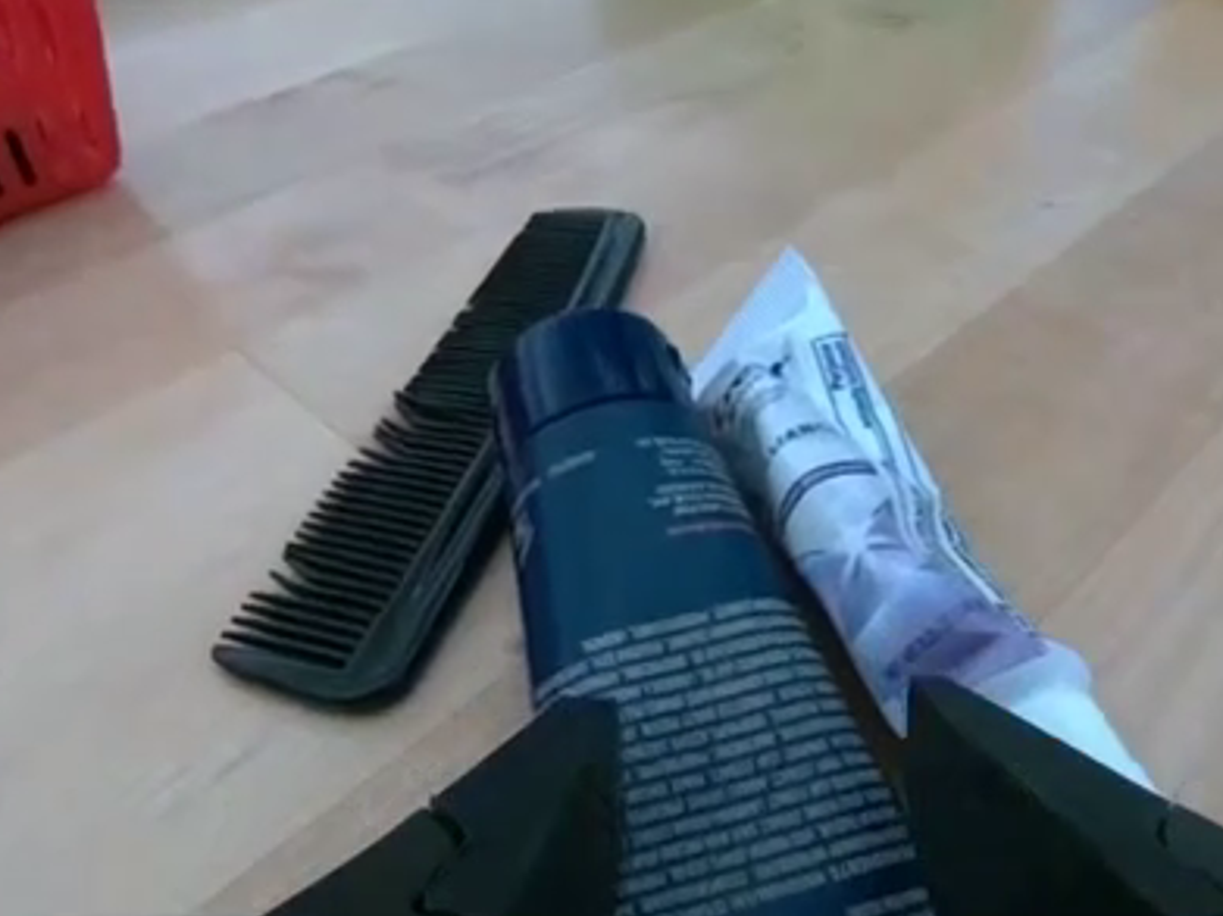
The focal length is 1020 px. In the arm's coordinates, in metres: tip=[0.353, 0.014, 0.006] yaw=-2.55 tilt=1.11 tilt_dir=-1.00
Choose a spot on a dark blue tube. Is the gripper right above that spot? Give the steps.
Dark blue tube: pixel (670, 589)
Where the gripper would land: (755, 717)
Error right in the image ≈ -0.009 m
Error up in the image ≈ 0.014 m
Image right, in the arm's axes = (cos(yaw), sin(yaw)) = (cos(-2.55), sin(-2.55)) = (-0.830, -0.558)
Image up, in the arm's axes = (-sin(yaw), cos(yaw)) = (0.558, -0.830)
Move = error right * image right + error up * image up = -0.009 * (-0.830, -0.558) + 0.014 * (0.558, -0.830) = (0.015, -0.007) m
New position = tip + move = (0.353, 0.014) + (0.015, -0.007) = (0.368, 0.007) m
Distance to move = sqrt(0.015^2 + (-0.007)^2) = 0.017 m
Lined up (within 0.02 m)? 0.017 < 0.02, so yes
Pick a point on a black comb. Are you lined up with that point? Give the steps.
Black comb: pixel (436, 461)
Where the gripper would land: (755, 717)
Error right in the image ≈ -0.045 m
Error up in the image ≈ 0.058 m
Image right, in the arm's axes = (cos(yaw), sin(yaw)) = (cos(-2.55), sin(-2.55)) = (-0.830, -0.558)
Image up, in the arm's axes = (-sin(yaw), cos(yaw)) = (0.558, -0.830)
Move = error right * image right + error up * image up = -0.045 * (-0.830, -0.558) + 0.058 * (0.558, -0.830) = (0.070, -0.023) m
New position = tip + move = (0.353, 0.014) + (0.070, -0.023) = (0.423, -0.009) m
Distance to move = sqrt(0.070^2 + (-0.023)^2) = 0.074 m
Lined up (within 0.02 m)? 0.074 >= 0.02, so no
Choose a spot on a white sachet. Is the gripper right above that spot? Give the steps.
White sachet: pixel (858, 511)
Where the gripper would land: (755, 717)
Error right in the image ≈ 0.013 m
Error up in the image ≈ 0.025 m
Image right, in the arm's axes = (cos(yaw), sin(yaw)) = (cos(-2.55), sin(-2.55)) = (-0.830, -0.558)
Image up, in the arm's axes = (-sin(yaw), cos(yaw)) = (0.558, -0.830)
Move = error right * image right + error up * image up = 0.013 * (-0.830, -0.558) + 0.025 * (0.558, -0.830) = (0.003, -0.028) m
New position = tip + move = (0.353, 0.014) + (0.003, -0.028) = (0.356, -0.014) m
Distance to move = sqrt(0.003^2 + (-0.028)^2) = 0.028 m
Lined up (within 0.02 m)? 0.028 >= 0.02, so no
